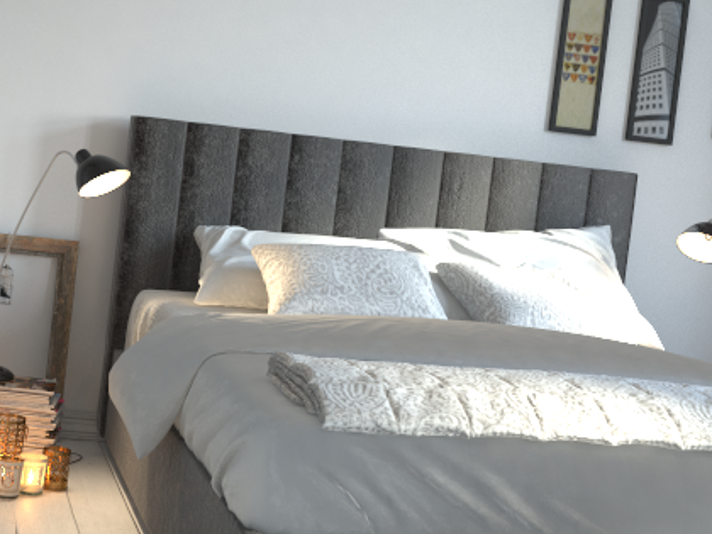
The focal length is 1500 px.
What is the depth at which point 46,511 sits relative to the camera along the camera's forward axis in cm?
388

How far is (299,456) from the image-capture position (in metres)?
2.73

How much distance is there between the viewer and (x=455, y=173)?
489cm

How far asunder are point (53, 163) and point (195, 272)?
571mm

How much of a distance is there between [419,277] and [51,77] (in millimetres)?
1358

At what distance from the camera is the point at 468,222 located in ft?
16.1

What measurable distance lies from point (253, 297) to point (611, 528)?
65.3 inches

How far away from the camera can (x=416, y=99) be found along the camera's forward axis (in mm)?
4996

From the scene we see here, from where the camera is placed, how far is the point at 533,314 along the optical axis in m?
4.26

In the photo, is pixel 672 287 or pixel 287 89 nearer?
pixel 287 89

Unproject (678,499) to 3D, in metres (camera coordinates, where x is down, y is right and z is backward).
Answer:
(0.43, 0.59, -2.90)

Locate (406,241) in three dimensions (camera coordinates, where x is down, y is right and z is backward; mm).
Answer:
(-80, 151, -4692)

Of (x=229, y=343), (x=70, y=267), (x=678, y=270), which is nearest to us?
(x=229, y=343)

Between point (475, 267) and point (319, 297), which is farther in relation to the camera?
point (475, 267)

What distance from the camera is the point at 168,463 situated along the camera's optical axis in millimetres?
3535

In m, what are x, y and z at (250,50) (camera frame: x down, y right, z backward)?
(-0.70, -0.34, -4.83)

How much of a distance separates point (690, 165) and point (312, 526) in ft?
9.64

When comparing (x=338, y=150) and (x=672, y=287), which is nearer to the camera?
(x=338, y=150)

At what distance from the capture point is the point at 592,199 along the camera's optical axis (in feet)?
16.5

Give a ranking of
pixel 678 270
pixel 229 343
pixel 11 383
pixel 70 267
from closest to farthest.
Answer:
pixel 229 343
pixel 11 383
pixel 70 267
pixel 678 270

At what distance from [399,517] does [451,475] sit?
122 mm

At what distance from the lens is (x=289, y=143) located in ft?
15.5

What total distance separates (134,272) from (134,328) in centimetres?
32
